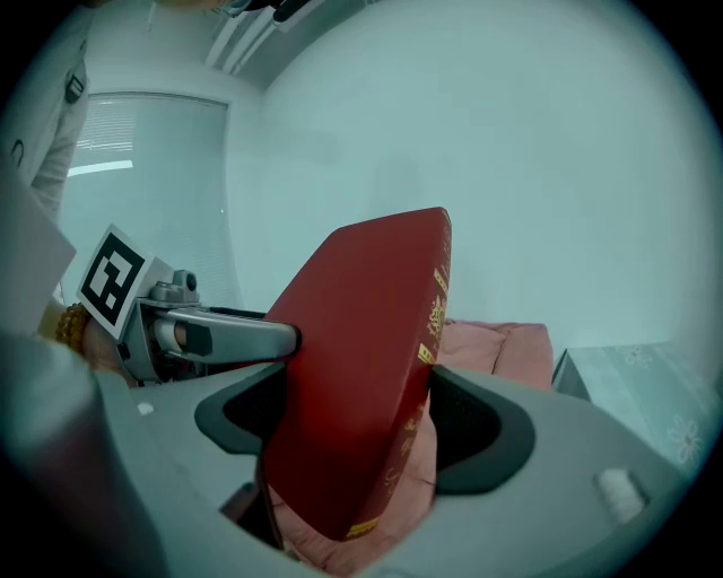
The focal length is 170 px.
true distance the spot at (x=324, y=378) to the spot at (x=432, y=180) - 642 millimetres.
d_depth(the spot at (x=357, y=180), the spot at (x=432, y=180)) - 148 millimetres.
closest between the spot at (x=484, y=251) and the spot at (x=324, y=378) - The spot at (x=324, y=378).
